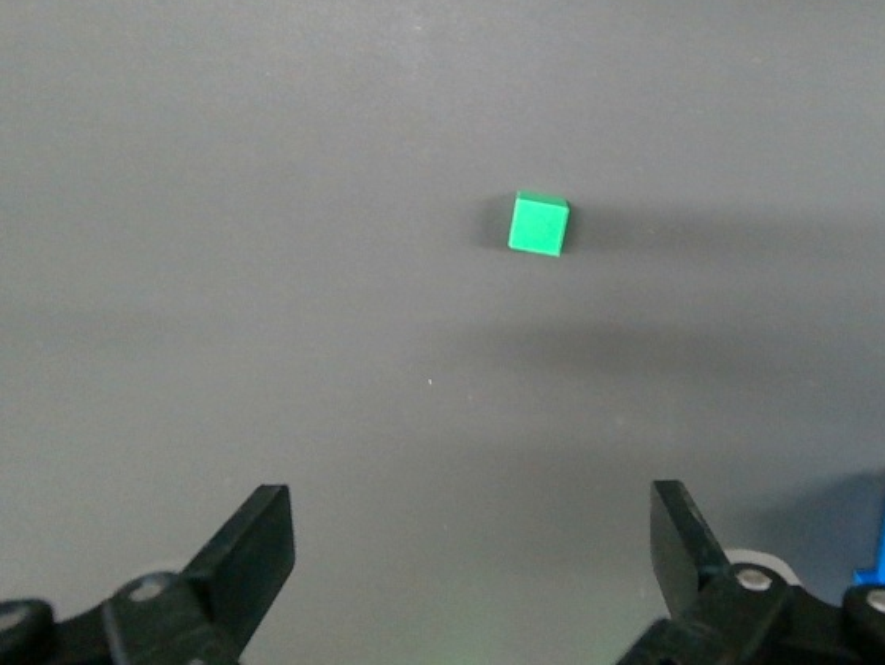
Give your best guess for how wide the green cube is. Measure in inches.
about 1.4 in
What is the depth value of the green cube in inches?
about 16.6 in
